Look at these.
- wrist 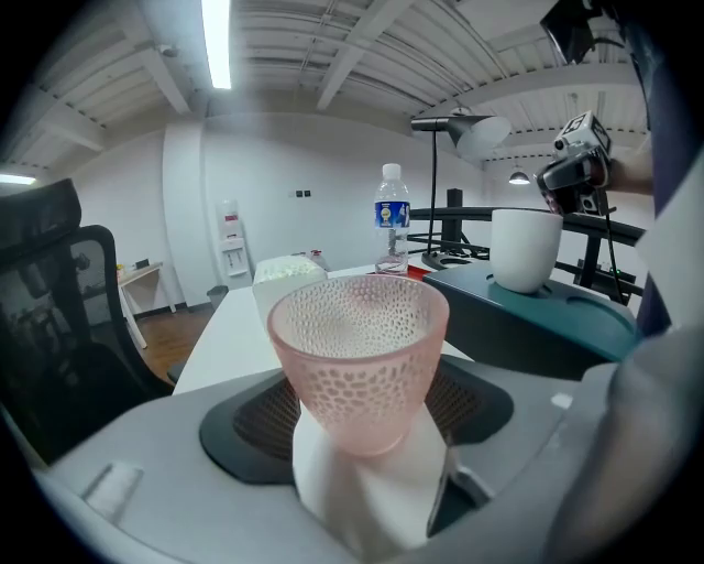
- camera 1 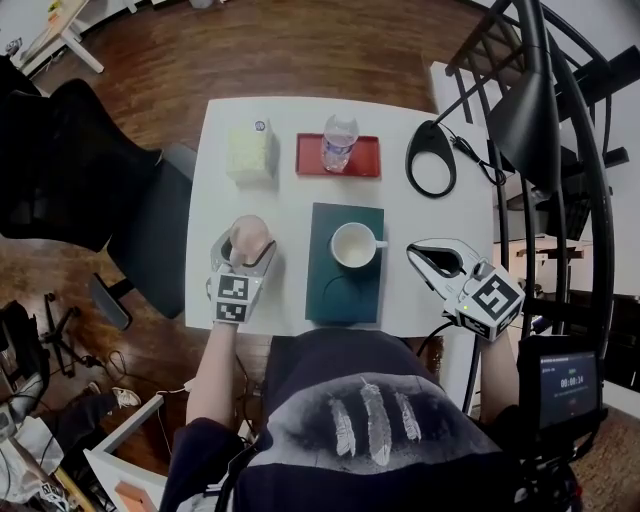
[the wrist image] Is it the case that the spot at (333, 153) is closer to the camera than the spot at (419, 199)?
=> Yep
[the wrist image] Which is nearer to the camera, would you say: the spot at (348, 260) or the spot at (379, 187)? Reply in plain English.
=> The nearer one is the spot at (379, 187).
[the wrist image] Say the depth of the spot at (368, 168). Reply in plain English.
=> Depth: 2.47 meters.
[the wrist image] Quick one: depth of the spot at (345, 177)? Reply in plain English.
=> Looks like 2.38 meters.
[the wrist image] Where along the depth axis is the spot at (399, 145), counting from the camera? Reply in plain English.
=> The depth is 2.53 meters.
